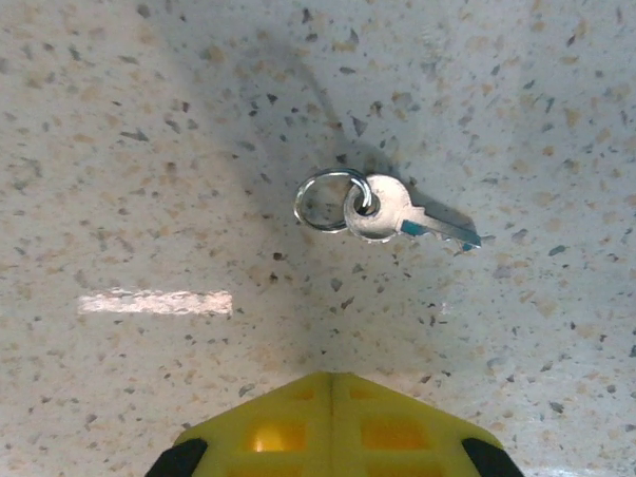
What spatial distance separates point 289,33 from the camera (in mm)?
75

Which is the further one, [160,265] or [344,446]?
[160,265]

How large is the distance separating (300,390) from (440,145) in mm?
56

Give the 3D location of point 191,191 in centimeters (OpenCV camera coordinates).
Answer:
(-2.7, -1.0, 8.7)

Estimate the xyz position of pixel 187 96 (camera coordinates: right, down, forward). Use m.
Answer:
(-0.025, -0.027, 0.080)

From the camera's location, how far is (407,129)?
80 millimetres

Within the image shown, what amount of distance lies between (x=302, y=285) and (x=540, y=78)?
63 millimetres

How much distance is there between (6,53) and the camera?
0.259 feet

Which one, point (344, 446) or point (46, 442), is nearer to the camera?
point (344, 446)

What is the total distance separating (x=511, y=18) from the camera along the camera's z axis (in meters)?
0.072

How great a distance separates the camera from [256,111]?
8.1 centimetres

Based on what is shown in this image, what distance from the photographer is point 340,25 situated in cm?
7.4

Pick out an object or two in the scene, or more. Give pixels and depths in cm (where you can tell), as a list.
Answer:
- small ring (300,203)
- key (404,220): 8.5 cm

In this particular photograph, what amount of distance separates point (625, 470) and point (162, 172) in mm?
141

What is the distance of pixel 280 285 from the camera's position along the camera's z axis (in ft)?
0.309

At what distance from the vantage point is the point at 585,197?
0.273 feet

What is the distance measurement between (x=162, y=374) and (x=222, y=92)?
71mm

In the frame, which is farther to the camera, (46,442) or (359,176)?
(46,442)
